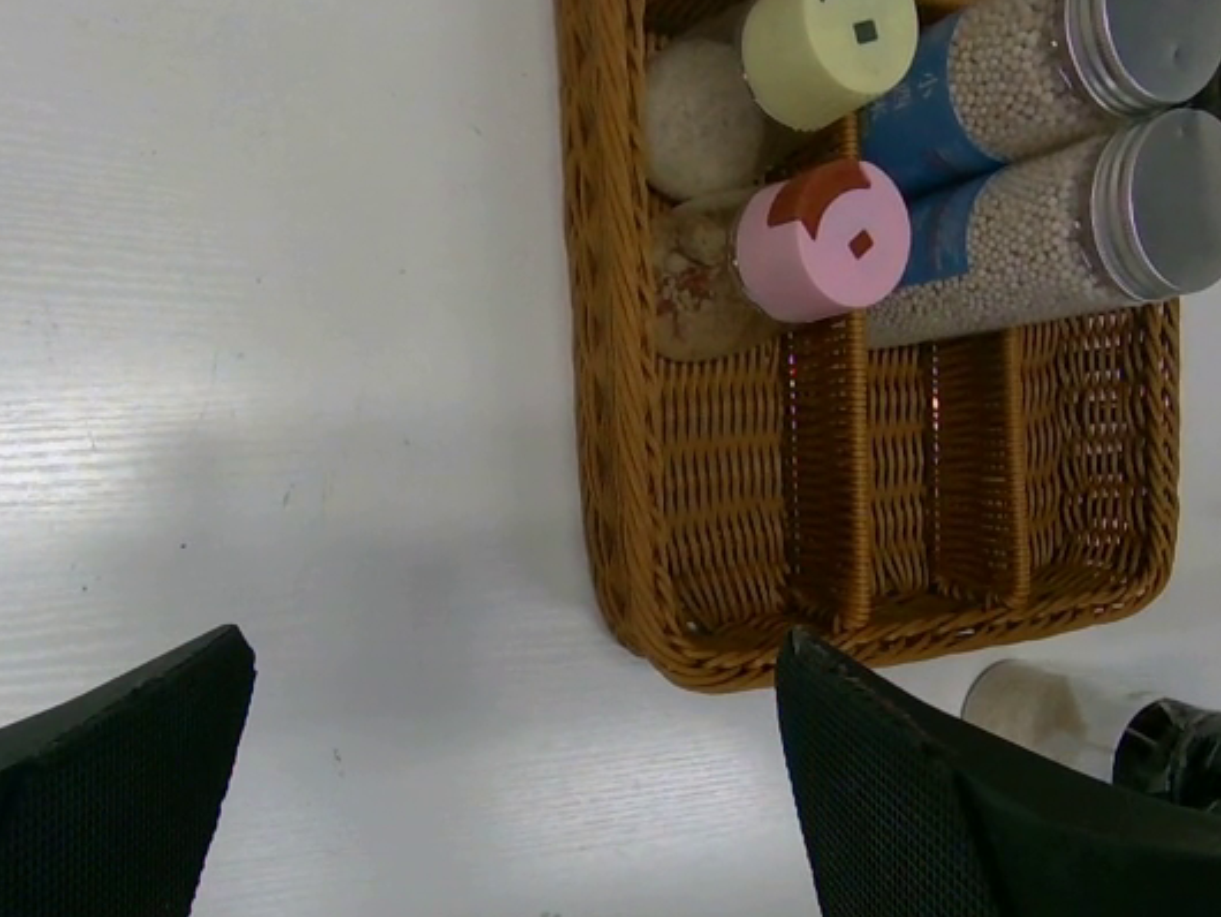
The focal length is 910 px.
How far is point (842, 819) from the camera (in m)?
0.114
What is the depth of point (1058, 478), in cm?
47.2
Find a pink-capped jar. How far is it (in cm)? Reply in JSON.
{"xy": [812, 247], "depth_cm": 28.0}
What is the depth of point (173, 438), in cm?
32.2
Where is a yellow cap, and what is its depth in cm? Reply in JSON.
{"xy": [828, 40], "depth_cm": 27.7}
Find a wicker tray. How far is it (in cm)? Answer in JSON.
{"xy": [954, 496], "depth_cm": 42.5}
